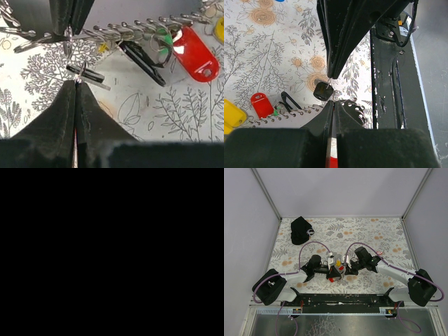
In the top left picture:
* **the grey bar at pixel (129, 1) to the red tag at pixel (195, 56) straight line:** 0.073 m
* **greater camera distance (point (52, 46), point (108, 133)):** Point (52, 46)
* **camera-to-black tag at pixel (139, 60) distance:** 0.231 m
